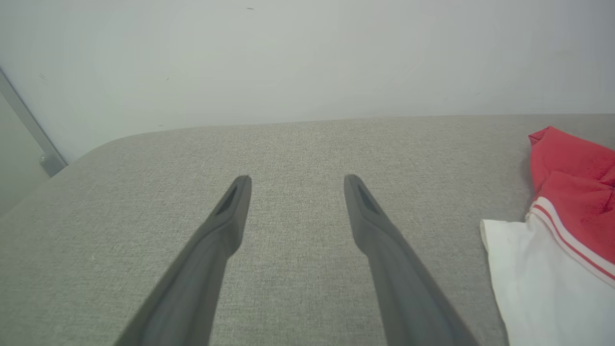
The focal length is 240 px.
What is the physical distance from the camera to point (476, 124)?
349 millimetres

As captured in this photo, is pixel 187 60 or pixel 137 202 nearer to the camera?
pixel 137 202

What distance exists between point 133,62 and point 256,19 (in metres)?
0.291

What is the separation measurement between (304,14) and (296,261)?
1.485 ft

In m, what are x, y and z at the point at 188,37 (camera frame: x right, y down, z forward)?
(-0.238, -0.264, 0.472)

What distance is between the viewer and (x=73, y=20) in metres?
0.452

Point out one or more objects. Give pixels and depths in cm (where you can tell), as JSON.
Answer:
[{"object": "garment", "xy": [571, 187]}, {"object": "pale wall", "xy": [307, 57], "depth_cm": 49.2}]

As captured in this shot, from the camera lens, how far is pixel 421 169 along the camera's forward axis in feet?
0.831

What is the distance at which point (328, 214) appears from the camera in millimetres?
210

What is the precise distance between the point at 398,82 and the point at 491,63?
20.1 centimetres

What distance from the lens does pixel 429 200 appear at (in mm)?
216

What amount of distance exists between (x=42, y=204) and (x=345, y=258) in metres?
0.353

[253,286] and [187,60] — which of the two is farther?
[187,60]

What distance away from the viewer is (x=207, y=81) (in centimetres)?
52.5

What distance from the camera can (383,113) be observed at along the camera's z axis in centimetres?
56.0

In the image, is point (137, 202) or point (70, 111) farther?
point (70, 111)

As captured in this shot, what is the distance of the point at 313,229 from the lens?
0.197 m

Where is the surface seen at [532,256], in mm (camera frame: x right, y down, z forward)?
(169, 67, 166)
